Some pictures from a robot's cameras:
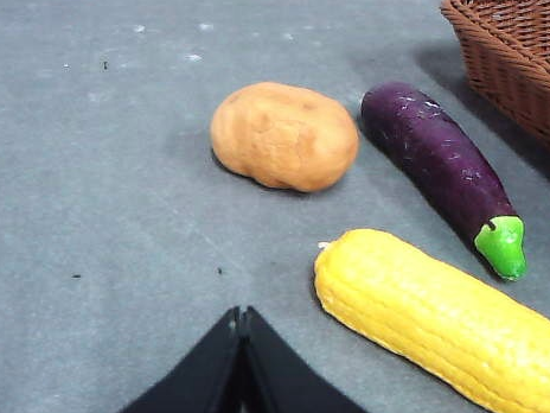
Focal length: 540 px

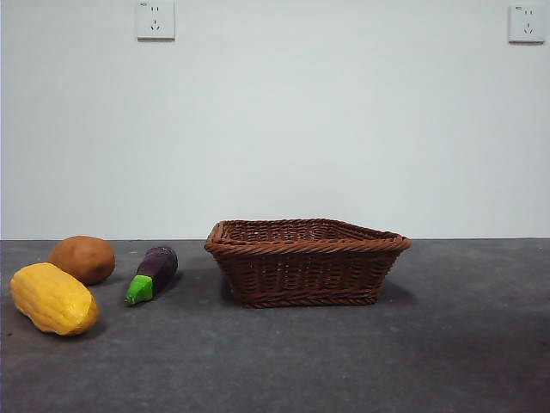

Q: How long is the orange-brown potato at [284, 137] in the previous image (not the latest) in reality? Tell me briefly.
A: About 9.1 centimetres.
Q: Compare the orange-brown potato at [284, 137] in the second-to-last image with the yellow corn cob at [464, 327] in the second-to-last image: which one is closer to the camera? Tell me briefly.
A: the yellow corn cob
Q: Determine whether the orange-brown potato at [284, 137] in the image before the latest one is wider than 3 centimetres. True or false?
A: true
